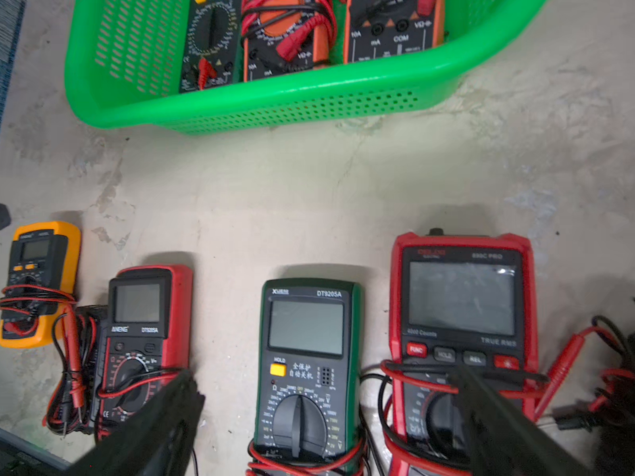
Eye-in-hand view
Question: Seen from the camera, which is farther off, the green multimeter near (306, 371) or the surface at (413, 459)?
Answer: the green multimeter near (306, 371)

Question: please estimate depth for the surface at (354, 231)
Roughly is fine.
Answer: 24 cm

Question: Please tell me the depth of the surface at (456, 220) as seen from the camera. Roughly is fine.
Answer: 21 cm

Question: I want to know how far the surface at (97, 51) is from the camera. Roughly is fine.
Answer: 26 cm

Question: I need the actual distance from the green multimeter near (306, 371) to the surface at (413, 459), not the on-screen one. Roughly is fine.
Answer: 9 cm

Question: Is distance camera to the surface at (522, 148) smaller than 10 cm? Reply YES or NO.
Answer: NO

